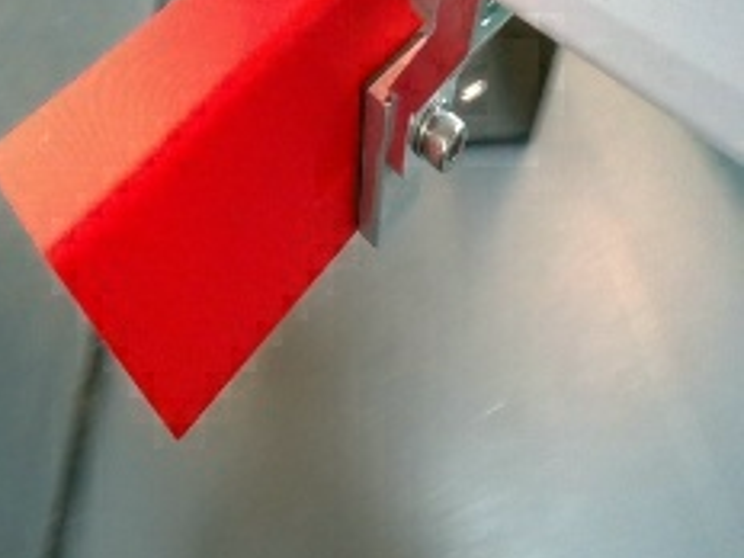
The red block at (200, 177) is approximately 8.7 cm in width.
